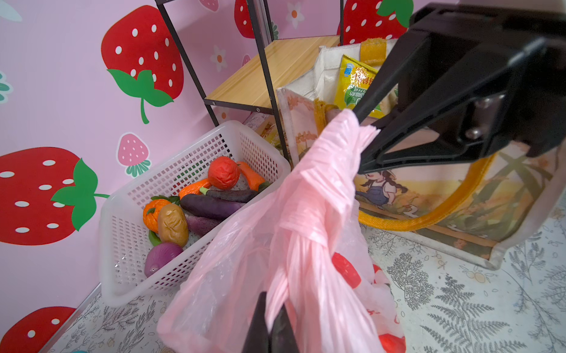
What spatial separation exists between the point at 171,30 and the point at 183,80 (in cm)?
15.4

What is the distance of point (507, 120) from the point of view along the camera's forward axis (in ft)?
0.409

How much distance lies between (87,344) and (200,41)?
2.191ft

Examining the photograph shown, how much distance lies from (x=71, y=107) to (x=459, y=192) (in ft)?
1.977

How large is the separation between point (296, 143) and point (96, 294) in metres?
0.525

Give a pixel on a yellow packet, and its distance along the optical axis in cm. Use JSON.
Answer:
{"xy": [355, 85], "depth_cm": 34.6}

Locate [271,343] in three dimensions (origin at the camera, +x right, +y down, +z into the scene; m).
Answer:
(-0.004, 0.050, 0.063)

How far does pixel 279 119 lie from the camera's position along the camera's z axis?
37.6 cm

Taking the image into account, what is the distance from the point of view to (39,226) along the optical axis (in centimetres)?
34.0

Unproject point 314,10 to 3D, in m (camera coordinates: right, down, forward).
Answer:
(0.087, -0.439, 0.602)

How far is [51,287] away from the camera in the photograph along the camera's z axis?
36.6cm

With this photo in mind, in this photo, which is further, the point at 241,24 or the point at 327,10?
the point at 241,24

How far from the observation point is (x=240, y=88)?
44.5 centimetres

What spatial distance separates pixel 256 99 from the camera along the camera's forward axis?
395 mm

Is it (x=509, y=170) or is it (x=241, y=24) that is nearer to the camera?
(x=509, y=170)

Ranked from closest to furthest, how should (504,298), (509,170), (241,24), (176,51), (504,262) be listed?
(509,170) < (504,298) < (504,262) < (176,51) < (241,24)

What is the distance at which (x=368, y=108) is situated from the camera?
0.468ft

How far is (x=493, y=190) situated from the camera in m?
0.240
